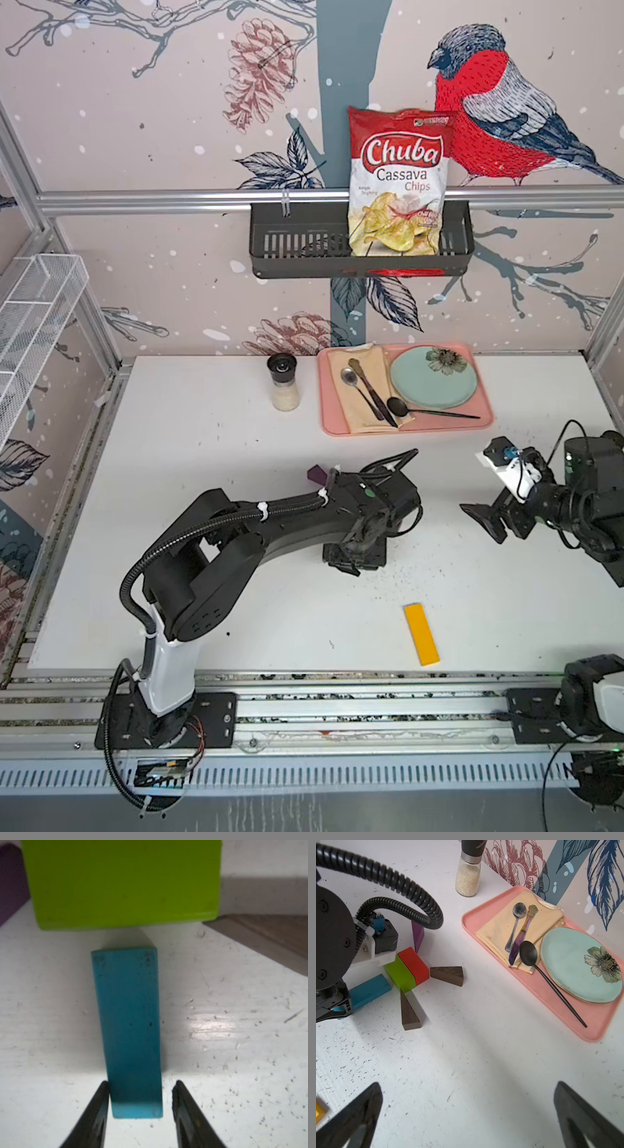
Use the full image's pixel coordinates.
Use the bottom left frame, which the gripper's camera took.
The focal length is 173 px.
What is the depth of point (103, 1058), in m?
0.11
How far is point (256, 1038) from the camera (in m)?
0.10
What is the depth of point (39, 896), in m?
0.06
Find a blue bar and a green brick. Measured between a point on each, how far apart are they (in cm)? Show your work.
Blue bar: at (129, 1013), depth ≈ 8.1 cm
Green brick: at (121, 880), depth ≈ 5.4 cm
Offset in the image plane ≈ 4.2 cm
Depth offset = 8.1 - 5.4 = 2.7 cm
Straight-line distance = √(offset in the image plane² + depth offset²) = √(4.2² + 2.7²) = 5.0 cm
